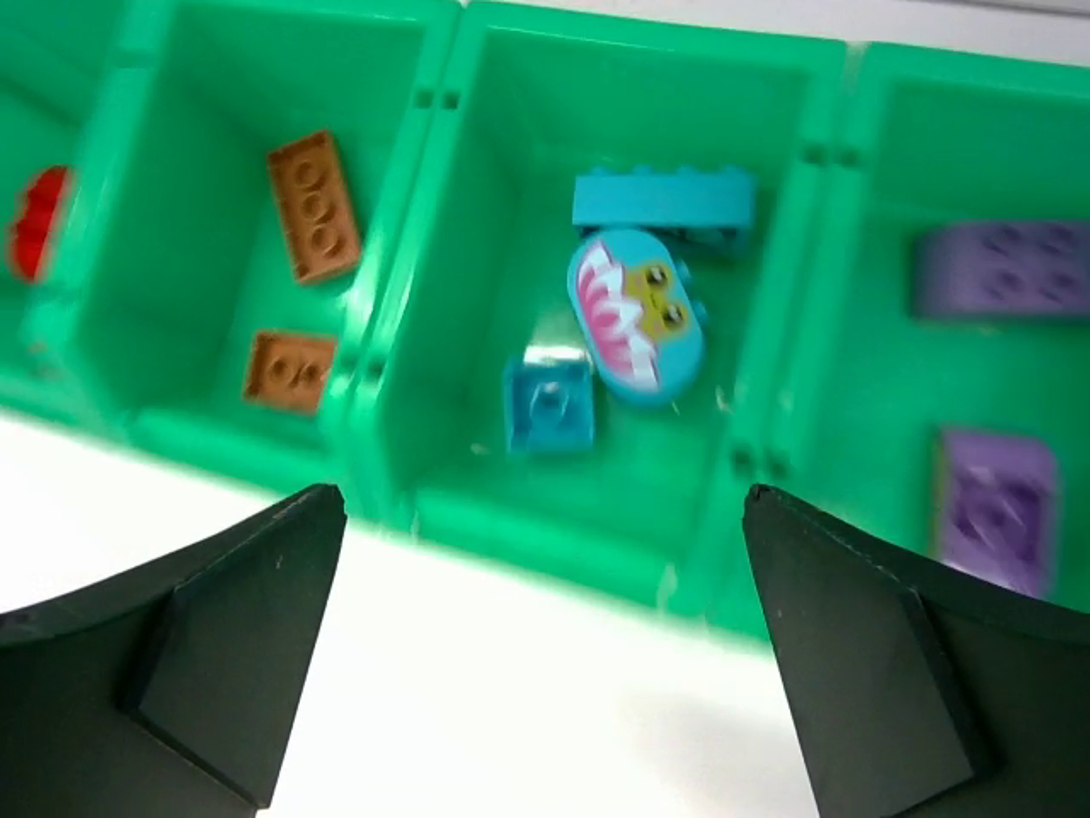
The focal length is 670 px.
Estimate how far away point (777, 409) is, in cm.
18.1
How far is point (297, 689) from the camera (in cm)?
12.5
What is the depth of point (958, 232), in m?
0.231
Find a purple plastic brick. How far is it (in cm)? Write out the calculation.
Location: (981, 268)
Opposite edges: (1002, 222), (1002, 316)
Size in the image = 316 - 222 = 94 px
Physical size ≈ 3.2 cm
Distance = focal length × physical size / size in the image = 670 × 3.2 / 94 = 22.8 cm
